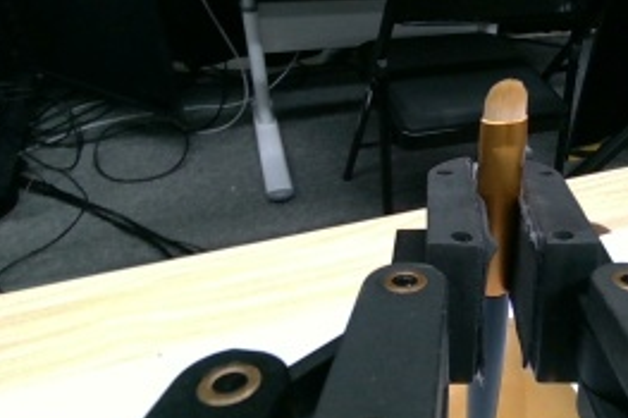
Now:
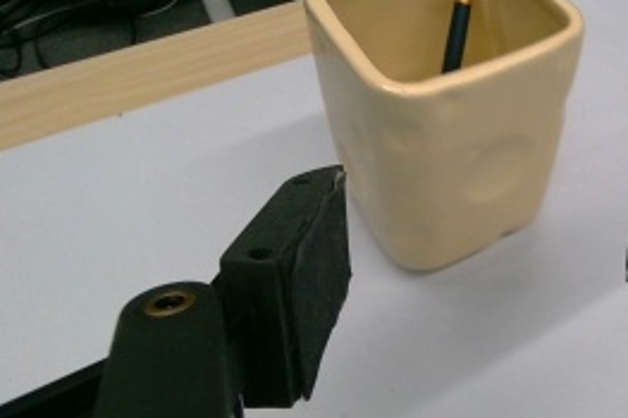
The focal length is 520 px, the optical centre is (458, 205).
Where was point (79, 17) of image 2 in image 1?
[141, 127]
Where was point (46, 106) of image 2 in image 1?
[93, 318]
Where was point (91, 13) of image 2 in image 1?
[153, 124]
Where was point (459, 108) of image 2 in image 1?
out of view
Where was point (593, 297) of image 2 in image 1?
out of view
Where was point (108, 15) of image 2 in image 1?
[167, 128]
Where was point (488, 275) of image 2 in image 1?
out of view
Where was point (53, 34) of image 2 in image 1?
[113, 139]
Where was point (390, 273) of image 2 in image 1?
out of view
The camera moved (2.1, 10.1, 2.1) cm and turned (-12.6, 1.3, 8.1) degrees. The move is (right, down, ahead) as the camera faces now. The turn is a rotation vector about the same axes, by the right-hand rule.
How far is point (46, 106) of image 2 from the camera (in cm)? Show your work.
In image 1: (93, 318)
Lens distortion: small
Without the rotation = (93, 318) rotated by (12.6, -1.3, -8.1) degrees = (99, 253)
Shift in y = 253 − 106 = 147 px
Pixels from centre = 253 − 205 = 48 px
Depth = (focal length × move down − pixels from centre × move ahead) ÷ shift = (520 × 10.1 − 48 × 2.1) ÷ 147 = (5252 − 100.8) ÷ 147 = 5151.2 ÷ 147 = 35.0 cm
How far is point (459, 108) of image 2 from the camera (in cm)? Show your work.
In image 1: out of view, so can't triangulate
Estimated depth ≈ 16.5 cm
